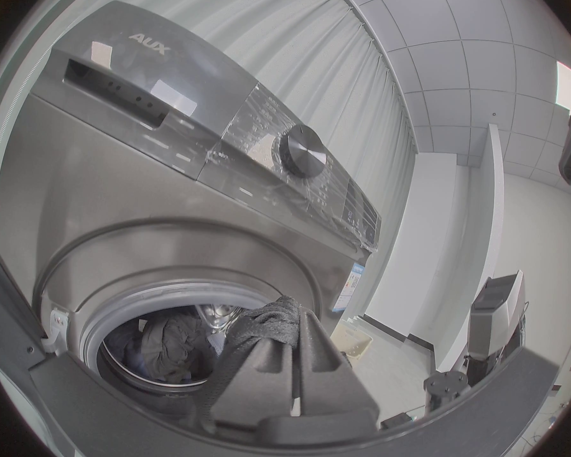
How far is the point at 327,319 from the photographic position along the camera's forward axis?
32.4cm

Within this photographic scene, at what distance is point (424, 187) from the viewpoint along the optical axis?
6.336 ft

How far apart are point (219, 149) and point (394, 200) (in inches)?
84.00

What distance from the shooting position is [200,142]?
4.65 inches

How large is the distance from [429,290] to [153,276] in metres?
2.62

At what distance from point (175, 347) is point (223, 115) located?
0.44m

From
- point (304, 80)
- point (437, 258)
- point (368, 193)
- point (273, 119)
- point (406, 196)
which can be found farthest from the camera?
point (406, 196)

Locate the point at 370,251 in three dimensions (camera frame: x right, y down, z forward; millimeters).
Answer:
(192, 54, 347)

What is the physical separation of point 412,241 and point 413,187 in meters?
0.84

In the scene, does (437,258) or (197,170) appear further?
(437,258)

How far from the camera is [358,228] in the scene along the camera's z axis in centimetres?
28.8

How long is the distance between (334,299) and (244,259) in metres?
0.23

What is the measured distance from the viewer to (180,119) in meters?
0.10

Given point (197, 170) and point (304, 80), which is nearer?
point (197, 170)

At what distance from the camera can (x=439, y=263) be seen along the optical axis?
1640 mm

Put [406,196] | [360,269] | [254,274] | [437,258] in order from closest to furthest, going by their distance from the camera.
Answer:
1. [254,274]
2. [360,269]
3. [437,258]
4. [406,196]

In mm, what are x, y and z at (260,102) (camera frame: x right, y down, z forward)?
(-26, -129, 142)

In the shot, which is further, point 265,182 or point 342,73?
point 342,73

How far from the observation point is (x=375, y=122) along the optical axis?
1.20 meters

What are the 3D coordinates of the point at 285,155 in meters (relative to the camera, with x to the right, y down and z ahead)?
(0.000, -0.074, 0.158)

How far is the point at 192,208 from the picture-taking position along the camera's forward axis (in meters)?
0.13

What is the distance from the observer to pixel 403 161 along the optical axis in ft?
5.76

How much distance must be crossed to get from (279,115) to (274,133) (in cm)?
2.6
